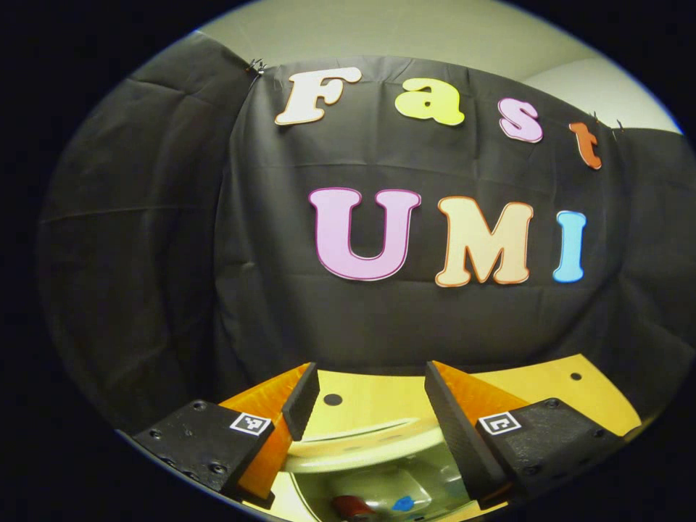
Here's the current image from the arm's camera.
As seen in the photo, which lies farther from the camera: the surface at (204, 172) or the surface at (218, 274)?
the surface at (218, 274)

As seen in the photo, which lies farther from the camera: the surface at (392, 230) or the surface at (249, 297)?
the surface at (249, 297)

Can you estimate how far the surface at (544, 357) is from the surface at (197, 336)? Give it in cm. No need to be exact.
127 cm

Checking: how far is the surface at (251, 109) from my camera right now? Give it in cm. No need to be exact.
56 cm

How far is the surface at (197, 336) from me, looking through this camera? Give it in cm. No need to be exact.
57 cm

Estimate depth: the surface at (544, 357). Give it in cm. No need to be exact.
59 cm

